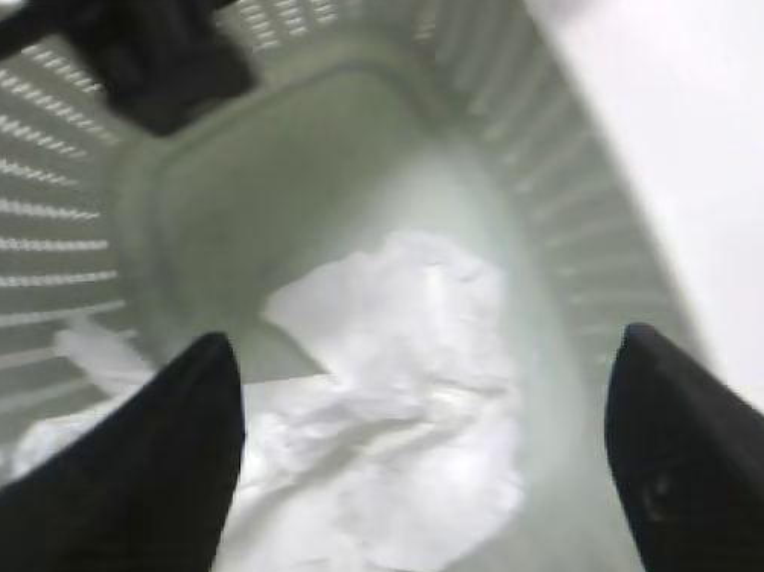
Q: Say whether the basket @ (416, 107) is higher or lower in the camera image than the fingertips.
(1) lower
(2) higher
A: (2)
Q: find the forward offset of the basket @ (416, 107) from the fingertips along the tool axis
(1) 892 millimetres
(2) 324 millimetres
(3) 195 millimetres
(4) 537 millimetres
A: (3)
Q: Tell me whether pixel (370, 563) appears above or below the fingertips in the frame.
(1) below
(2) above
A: (1)
